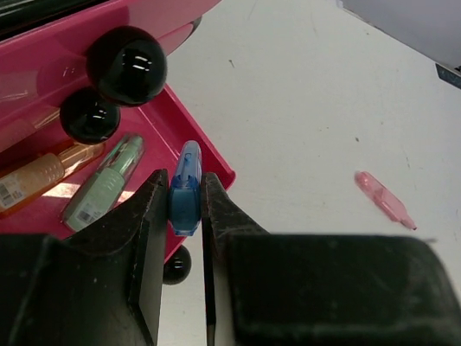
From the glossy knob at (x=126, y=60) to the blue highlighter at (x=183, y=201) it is 5.5 cm.
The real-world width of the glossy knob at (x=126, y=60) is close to 2.8 cm.
